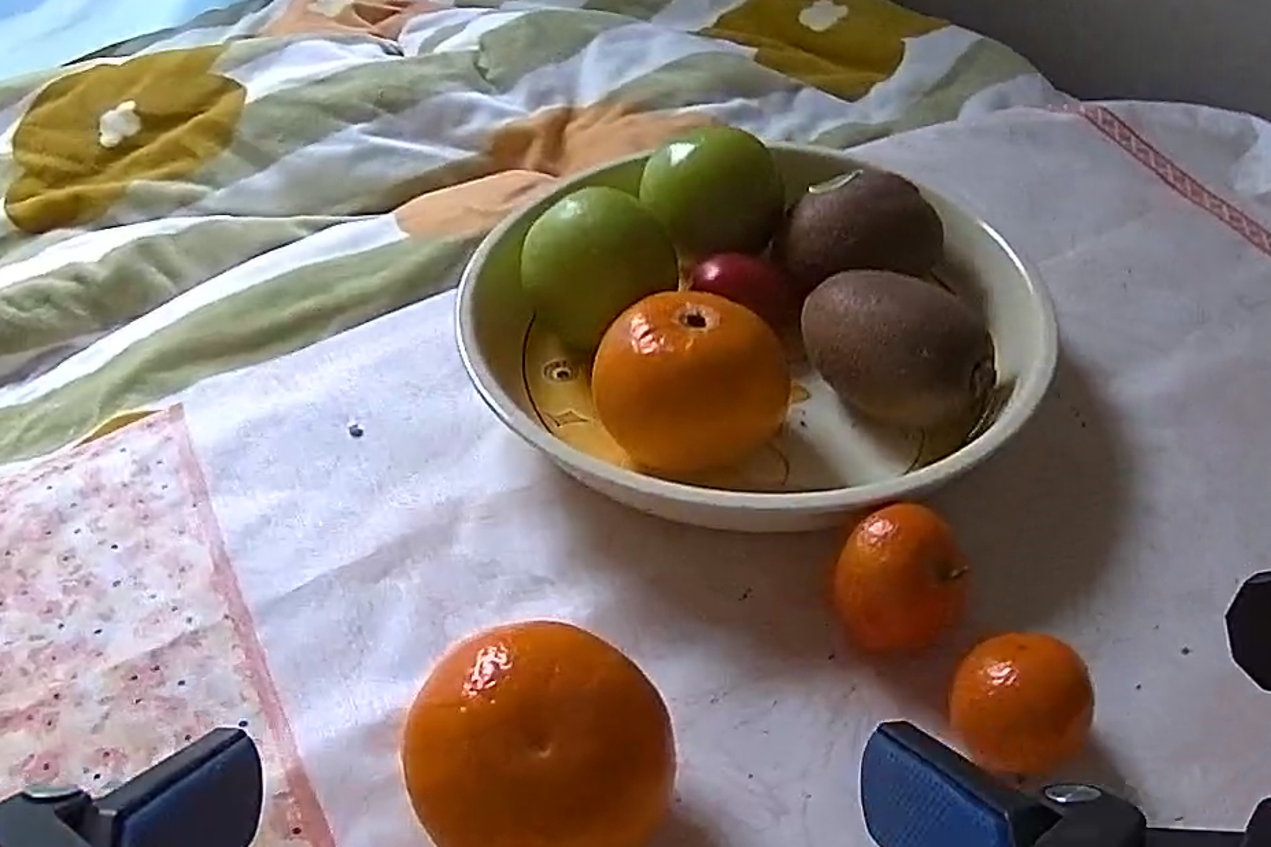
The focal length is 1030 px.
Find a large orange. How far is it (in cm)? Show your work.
Pixel: (535, 733)
Edges: (431, 673), (644, 844)
Span in pixels = √((644 - 431)² + (844 - 673)²) = 273 px
Real span ≈ 6.1 cm
Depth = focal length · real span / span in pixels = 1030 · 6.1 / 273 = 23.0 cm
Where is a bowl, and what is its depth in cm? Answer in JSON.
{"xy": [848, 455], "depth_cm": 31.2}
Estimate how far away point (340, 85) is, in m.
0.83
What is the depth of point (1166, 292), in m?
0.36
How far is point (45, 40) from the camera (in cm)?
123.6
